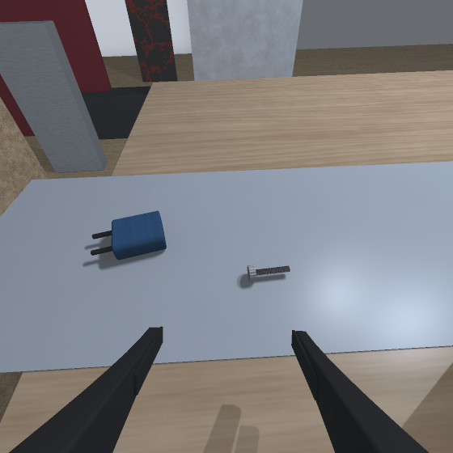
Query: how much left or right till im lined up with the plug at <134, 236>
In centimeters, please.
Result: Left: 7.6 cm
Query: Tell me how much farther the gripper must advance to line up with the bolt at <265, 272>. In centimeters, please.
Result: 7.0 cm
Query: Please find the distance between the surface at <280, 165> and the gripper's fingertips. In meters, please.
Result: 0.240 m
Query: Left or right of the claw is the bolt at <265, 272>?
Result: Right
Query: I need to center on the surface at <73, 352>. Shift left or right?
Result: Left
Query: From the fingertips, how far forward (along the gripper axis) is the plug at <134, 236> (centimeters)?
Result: 8.5 cm
